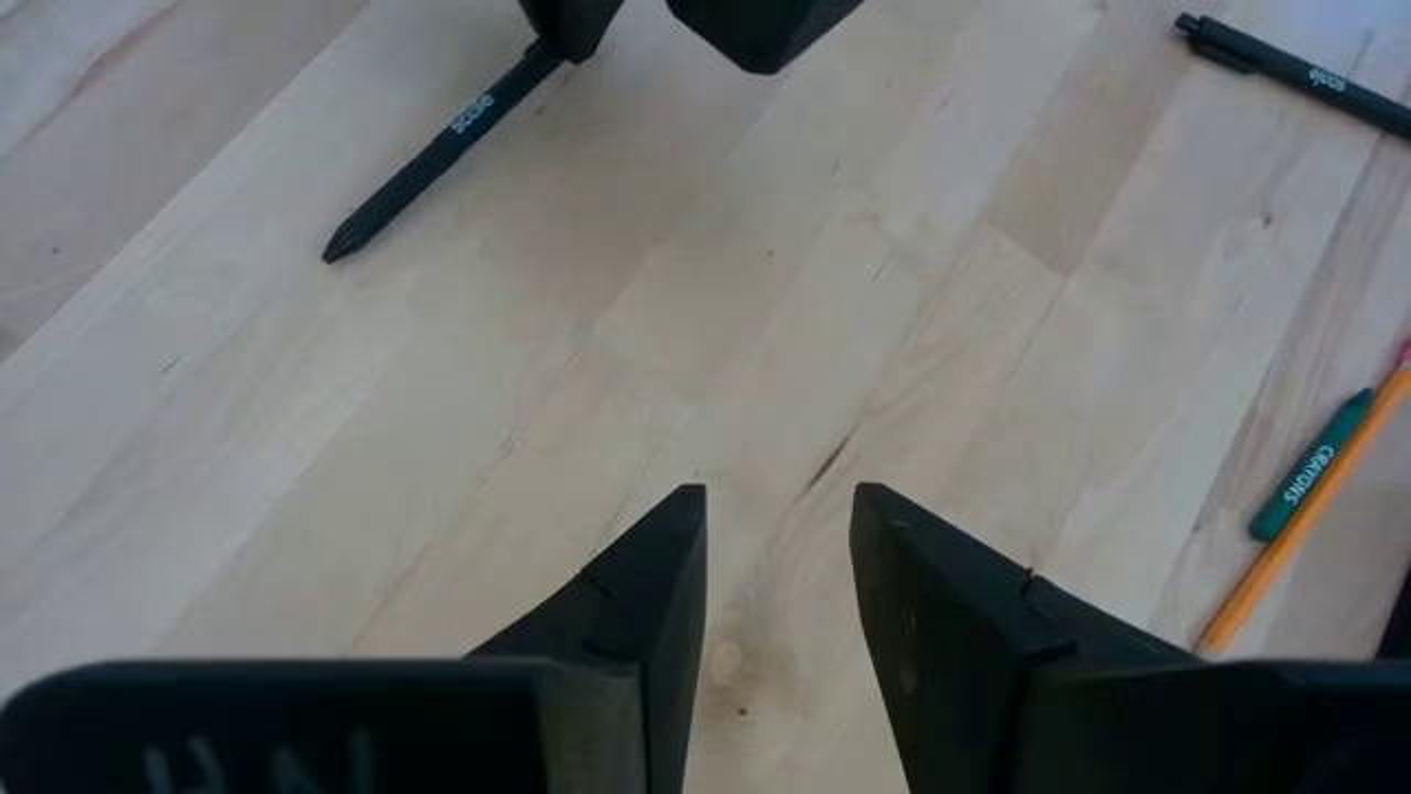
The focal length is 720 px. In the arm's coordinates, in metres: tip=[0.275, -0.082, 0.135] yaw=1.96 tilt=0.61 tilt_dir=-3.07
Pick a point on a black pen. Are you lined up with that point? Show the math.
Black pen: at (1237, 51)
Where the gripper would land if it went straight down: (655, 551)
Error right in the picture ≈ 0.261 m
Error up in the picture ≈ 0.223 m
Picture right, in the arm's axes = (cos(yaw), sin(yaw)) = (cos(1.96), sin(1.96)) = (-0.379, 0.925)
Picture up, in the arm's axes = (-sin(yaw), cos(yaw)) = (-0.925, -0.379)
Move = error right × picture right + error up × picture up = 0.261 × (-0.379, 0.925) + 0.223 × (-0.925, -0.379) = (-0.305, 0.157) m
New position = tip + move = (0.275, -0.082) + (-0.305, 0.157) = (-0.030, 0.075) m
Length of the move = √((-0.305)² + 0.157²) = 0.343 m
Lined up (within 0.02 m)? 0.343 ≥ 0.02, so no
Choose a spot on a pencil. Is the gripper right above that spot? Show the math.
Pencil: at (1271, 563)
Where the gripper would land if it went straight down: (655, 551)
Error right in the picture ≈ 0.246 m
Error up in the picture ≈ -0.006 m
Picture right, in the arm's axes = (cos(yaw), sin(yaw)) = (cos(1.96), sin(1.96)) = (-0.379, 0.925)
Picture up, in the arm's axes = (-sin(yaw), cos(yaw)) = (-0.925, -0.379)
Move = error right × picture right + error up × picture up = 0.246 × (-0.379, 0.925) + (-0.006) × (-0.925, -0.379) = (-0.088, 0.230) m
New position = tip + move = (0.275, -0.082) + (-0.088, 0.230) = (0.187, 0.148) m
Length of the move = √((-0.088)² + 0.230²) = 0.246 m
Lined up (within 0.02 m)? 0.246 ≥ 0.02, so no
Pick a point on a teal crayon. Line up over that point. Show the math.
Teal crayon: at (1271, 519)
Where the gripper would land if it went straight down: (655, 551)
Error right in the picture ≈ 0.248 m
Error up in the picture ≈ 0.012 m
Picture right, in the arm's axes = (cos(yaw), sin(yaw)) = (cos(1.96), sin(1.96)) = (-0.379, 0.925)
Picture up, in the arm's axes = (-sin(yaw), cos(yaw)) = (-0.925, -0.379)
Move = error right × picture right + error up × picture up = 0.248 × (-0.379, 0.925) + 0.012 × (-0.925, -0.379) = (-0.105, 0.225) m
New position = tip + move = (0.275, -0.082) + (-0.105, 0.225) = (0.170, 0.143) m
Length of the move = √((-0.105)² + 0.225²) = 0.248 m
Lined up before moving (within 0.02 m)? 0.248 ≥ 0.02, so no
